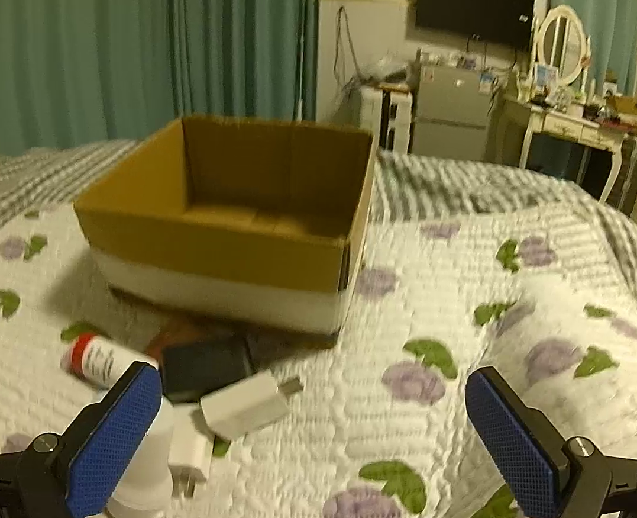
The depth at the wall TV @ (x=475, y=4) is 5.2 feet.
The z-distance from the camera to the white floral quilt @ (x=434, y=395) is 0.8 feet.
From where the picture was taken, the surface at (x=569, y=93) is about 5.4 feet away.
Of the surface at (x=116, y=335) and the surface at (x=454, y=39), the one in front from the camera's view is the surface at (x=116, y=335).
From the lens, the surface at (x=65, y=50) is about 3.3 feet away.
The range from the camera to the surface at (x=608, y=150) is 5.1 feet.
